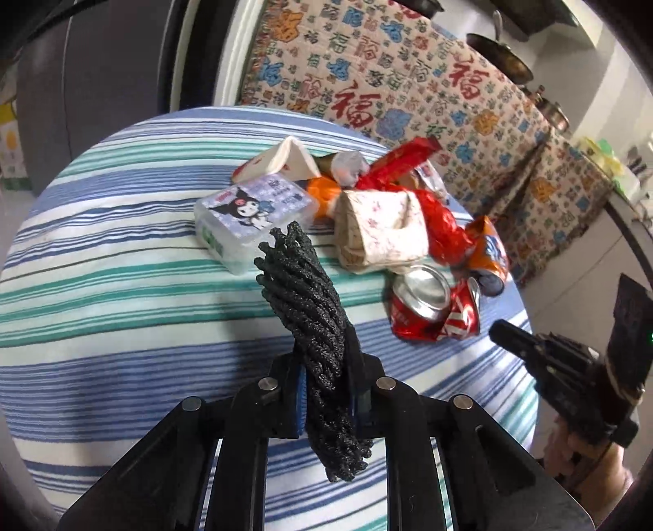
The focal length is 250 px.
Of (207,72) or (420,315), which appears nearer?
(420,315)

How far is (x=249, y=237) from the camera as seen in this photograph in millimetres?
157

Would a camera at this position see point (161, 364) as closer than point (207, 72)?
Yes

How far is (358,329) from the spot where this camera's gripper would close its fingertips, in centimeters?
6.0

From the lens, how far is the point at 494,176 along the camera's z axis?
2.322 ft

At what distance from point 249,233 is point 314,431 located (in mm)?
121

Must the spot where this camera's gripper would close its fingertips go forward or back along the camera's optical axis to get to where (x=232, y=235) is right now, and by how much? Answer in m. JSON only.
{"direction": "forward", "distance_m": 0.023}

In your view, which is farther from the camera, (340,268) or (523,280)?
(523,280)

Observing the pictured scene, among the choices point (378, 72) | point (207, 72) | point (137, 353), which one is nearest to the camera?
point (137, 353)

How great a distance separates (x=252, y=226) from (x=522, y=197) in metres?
0.948

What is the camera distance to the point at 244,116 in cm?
34.7

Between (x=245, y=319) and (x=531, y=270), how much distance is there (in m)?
0.914

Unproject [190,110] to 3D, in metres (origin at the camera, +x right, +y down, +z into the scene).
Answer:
(-0.218, -0.262, 0.314)

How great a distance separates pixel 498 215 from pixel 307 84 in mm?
785

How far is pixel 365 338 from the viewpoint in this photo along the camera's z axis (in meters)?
0.182

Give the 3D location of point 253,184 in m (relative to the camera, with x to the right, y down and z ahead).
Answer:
(-0.056, -0.069, 0.190)

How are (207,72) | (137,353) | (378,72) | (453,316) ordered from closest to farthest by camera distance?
(137,353) < (453,316) < (207,72) < (378,72)

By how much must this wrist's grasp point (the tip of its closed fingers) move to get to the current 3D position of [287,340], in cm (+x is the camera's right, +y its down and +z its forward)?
(-2.3, 1.1, 3.0)

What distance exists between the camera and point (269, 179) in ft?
0.653

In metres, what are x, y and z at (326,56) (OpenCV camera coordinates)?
(0.007, -0.499, 0.438)

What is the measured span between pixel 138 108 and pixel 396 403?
896mm

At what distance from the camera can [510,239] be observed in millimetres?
732

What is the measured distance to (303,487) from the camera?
4.06 inches

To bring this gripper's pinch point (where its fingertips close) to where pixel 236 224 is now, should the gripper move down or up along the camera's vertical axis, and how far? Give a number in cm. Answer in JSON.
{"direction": "up", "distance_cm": 6.4}

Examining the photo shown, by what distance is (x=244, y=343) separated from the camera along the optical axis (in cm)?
14.9

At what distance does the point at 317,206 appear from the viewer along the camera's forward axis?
0.209m

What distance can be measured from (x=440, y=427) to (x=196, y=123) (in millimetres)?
409
